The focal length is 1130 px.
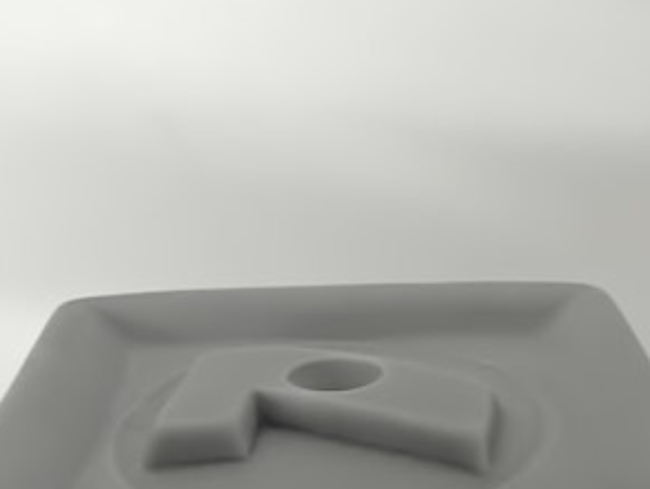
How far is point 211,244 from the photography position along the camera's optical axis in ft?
0.706

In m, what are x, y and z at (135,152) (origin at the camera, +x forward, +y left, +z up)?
(0.212, 0.035, 0.017)

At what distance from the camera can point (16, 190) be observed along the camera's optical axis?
0.704 feet

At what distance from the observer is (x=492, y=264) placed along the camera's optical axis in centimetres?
21.3

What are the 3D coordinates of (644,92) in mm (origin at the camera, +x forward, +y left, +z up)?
(204, -58, 27)

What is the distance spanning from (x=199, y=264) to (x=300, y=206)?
2.3 cm

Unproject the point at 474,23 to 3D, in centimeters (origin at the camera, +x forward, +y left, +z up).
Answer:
(20.2, -2.7, 3.9)

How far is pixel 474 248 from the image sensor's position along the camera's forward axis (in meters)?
0.213

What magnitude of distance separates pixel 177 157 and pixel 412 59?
1.84 inches

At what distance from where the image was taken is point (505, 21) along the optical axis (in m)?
0.202

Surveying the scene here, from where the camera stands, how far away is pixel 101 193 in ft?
0.702

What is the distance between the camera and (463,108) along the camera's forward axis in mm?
206

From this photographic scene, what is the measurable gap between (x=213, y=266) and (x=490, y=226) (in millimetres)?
53

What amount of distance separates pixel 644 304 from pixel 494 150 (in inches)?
1.64

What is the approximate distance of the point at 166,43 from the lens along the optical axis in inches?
8.13

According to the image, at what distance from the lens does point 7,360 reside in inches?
8.78
